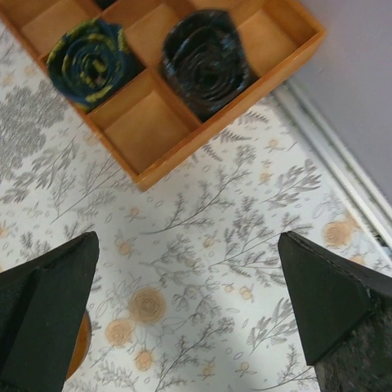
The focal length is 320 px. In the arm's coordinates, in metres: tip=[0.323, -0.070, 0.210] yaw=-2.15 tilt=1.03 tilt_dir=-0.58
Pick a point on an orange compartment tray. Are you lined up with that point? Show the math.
Orange compartment tray: at (154, 176)
Where the gripper would land if lowered vertically: (192, 246)
Gap right in the image ≈ -0.039 m
Gap up in the image ≈ 0.072 m
Image right, in the arm's axes = (cos(yaw), sin(yaw)) = (cos(-2.15), sin(-2.15)) = (-0.547, -0.837)
Image up, in the arm's axes = (-sin(yaw), cos(yaw)) = (0.837, -0.547)
Move = gap right × image right + gap up × image up = -0.039 × (-0.547, -0.837) + 0.072 × (0.837, -0.547) = (0.082, -0.007) m
New position = tip + move = (0.323, -0.070) + (0.082, -0.007) = (0.405, -0.077) m
Length of the move = √(0.082² + (-0.007)²) = 0.082 m
Lined up (within 0.02 m)? 0.082 ≥ 0.02, so no
